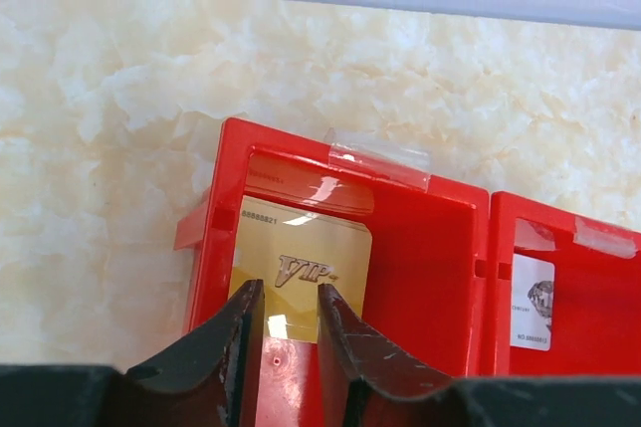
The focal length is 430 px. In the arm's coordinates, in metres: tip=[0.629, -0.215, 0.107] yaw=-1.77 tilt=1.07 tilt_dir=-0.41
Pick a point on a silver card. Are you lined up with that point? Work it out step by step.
Silver card: pixel (534, 314)
Spot straight below the gripper: (231, 299)
Error right in the image ~ 0.179 m
Error up in the image ~ -0.007 m
Image right, in the arm's axes = (cos(yaw), sin(yaw)) = (cos(-1.77), sin(-1.77)) = (-0.198, -0.980)
Image up, in the arm's axes = (-sin(yaw), cos(yaw)) = (0.980, -0.198)
Move = error right * image right + error up * image up = 0.179 * (-0.198, -0.980) + (-0.007) * (0.980, -0.198) = (-0.042, -0.174) m
New position = tip + move = (0.629, -0.215) + (-0.042, -0.174) = (0.587, -0.389) m
Length of the move = sqrt((-0.042)**2 + (-0.174)**2) = 0.179 m
Lined up (within 0.02 m)? 0.179 >= 0.02, so no
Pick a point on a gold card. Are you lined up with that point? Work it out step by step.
Gold card: pixel (306, 269)
Spot straight below the gripper: (231, 299)
Error right in the image ~ 0.027 m
Error up in the image ~ 0.015 m
Image right, in the arm's axes = (cos(yaw), sin(yaw)) = (cos(-1.77), sin(-1.77)) = (-0.198, -0.980)
Image up, in the arm's axes = (-sin(yaw), cos(yaw)) = (0.980, -0.198)
Move = error right * image right + error up * image up = 0.027 * (-0.198, -0.980) + 0.015 * (0.980, -0.198) = (0.009, -0.029) m
New position = tip + move = (0.629, -0.215) + (0.009, -0.029) = (0.638, -0.244) m
Length of the move = sqrt(0.009**2 + (-0.029)**2) = 0.030 m
Lined up (within 0.02 m)? 0.030 >= 0.02, so no
